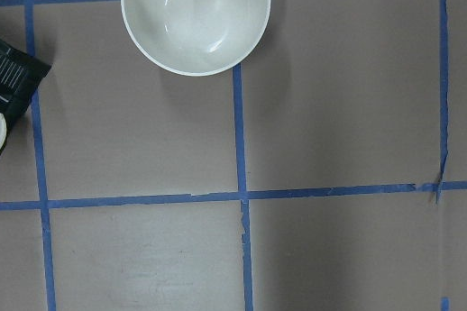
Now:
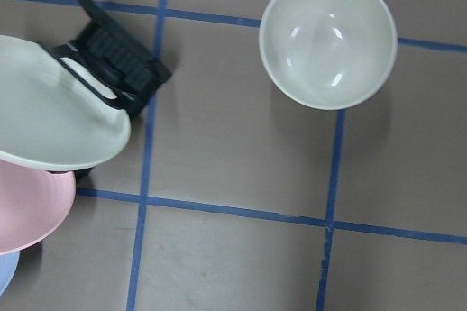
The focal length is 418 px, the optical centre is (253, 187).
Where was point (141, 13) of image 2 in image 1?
[5, 7]
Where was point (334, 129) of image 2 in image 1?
[232, 94]
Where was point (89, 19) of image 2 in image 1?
out of view
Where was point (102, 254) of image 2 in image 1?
[13, 268]
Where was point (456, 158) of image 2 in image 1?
[365, 103]
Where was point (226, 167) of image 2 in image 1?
[125, 154]
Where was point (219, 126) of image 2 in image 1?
[109, 113]
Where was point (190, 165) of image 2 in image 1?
[87, 159]
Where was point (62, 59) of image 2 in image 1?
out of view
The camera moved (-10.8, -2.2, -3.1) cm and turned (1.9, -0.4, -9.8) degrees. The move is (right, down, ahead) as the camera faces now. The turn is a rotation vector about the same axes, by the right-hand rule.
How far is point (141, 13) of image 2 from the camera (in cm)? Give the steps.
Match in image 1: (5, 7)
Lens distortion: small
Corrected for the turn = (5, 7) rotated by (-1.9, 0.4, 9.8) degrees = (45, -15)
Parallax in x = 45 - 141 = -96 px
Pixels from centre = 45 - 253 = -208 px
Depth = (focal length × move right - pixels from centre × move ahead) / parallax = (418 × (-10.8) - (-208) × (-3.1)) / (-96) = (-4514.4 - 644.8) / (-96) = -5159.2 / (-96) = 53.7 cm
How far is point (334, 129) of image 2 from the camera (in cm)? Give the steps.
Match in image 1: (232, 94)
Lens distortion: small
Corrected for the turn = (232, 94) rotated by (-1.9, 0.4, 9.8) degrees = (250, 106)
Parallax in x = 250 - 334 = -84 px
Pixels from centre = 250 - 253 = -3 px
Depth = (focal length × move right - pixels from centre × move ahead) / parallax = (418 × (-10.8) - (-3) × (-3.1)) / (-84) = (-4514.4 - 9.3) / (-84) = -4523.7 / (-84) = 53.9 cm
